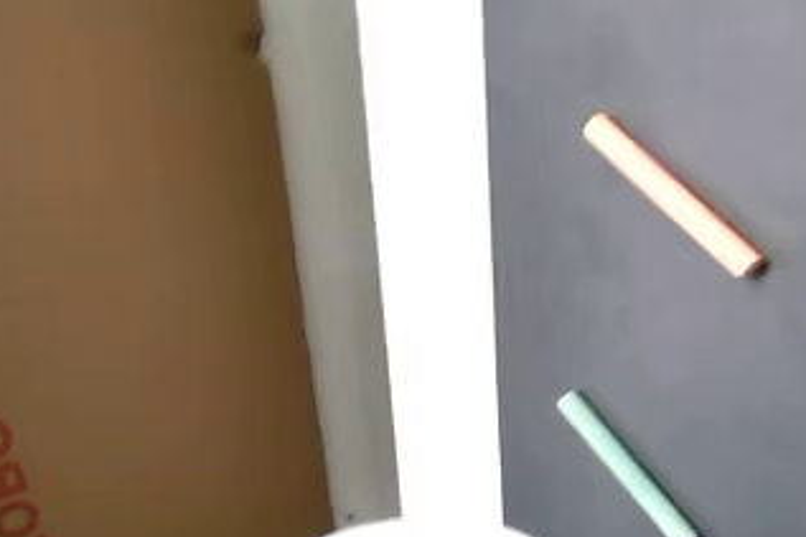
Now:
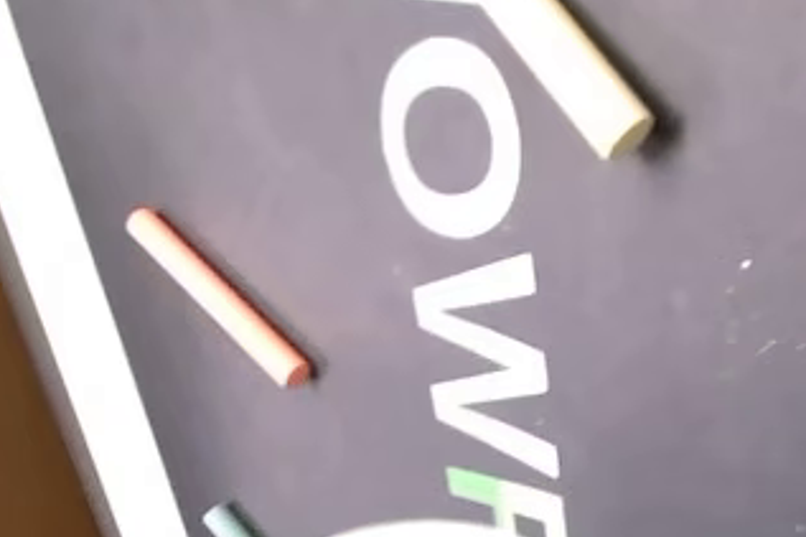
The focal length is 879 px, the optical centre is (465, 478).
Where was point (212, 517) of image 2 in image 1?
[566, 402]
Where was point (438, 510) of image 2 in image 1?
out of view
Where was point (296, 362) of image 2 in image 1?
[754, 257]
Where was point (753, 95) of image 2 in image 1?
out of view
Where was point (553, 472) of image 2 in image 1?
out of view
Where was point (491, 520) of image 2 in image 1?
out of view
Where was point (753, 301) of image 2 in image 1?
out of view
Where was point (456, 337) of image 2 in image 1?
out of view
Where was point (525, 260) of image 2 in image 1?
out of view
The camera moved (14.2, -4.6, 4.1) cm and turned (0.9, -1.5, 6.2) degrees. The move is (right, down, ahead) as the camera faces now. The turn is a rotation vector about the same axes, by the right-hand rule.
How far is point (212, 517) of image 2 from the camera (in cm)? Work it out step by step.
Same point in image 1: (566, 402)
Lens distortion: small
With the camera's turn undone = (566, 402) rotated by (-0.9, 1.5, -6.2) degrees = (581, 404)
Disparity in x = 581 - 212 = 369 px
Pixels from centre = 581 - 465 = 116 px
Depth = (focal length × move right - pixels from centre × move ahead) / disparity = (879 × 14.2 - 116 × 4.1) / 369 = (12481.8 - 475.6) / 369 = 12006.2 / 369 = 32.5 cm
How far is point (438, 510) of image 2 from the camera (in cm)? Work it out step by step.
Same point in image 1: out of view, so can't triangulate
Depth by eye ≈ 23.7 cm
